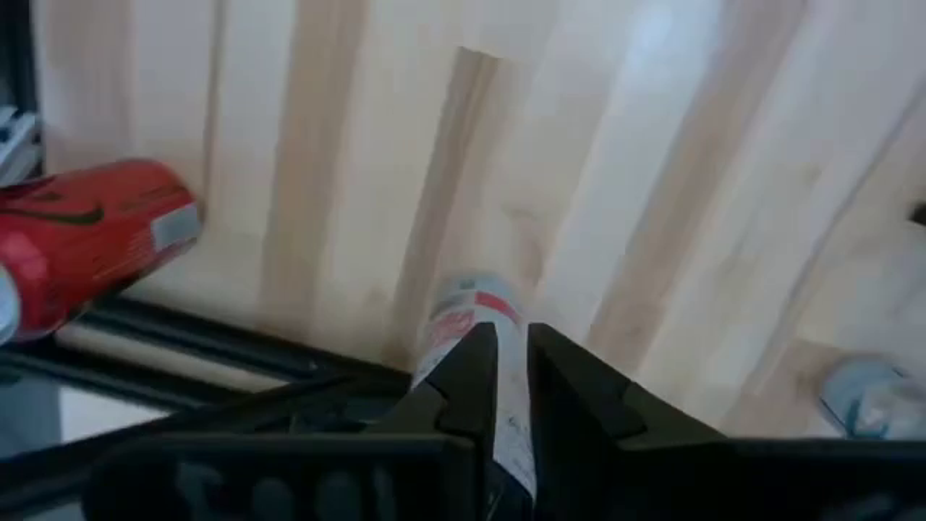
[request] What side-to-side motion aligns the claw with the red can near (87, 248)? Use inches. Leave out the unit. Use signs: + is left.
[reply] 7.3
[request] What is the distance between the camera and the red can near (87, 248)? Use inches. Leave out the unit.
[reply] 8.4
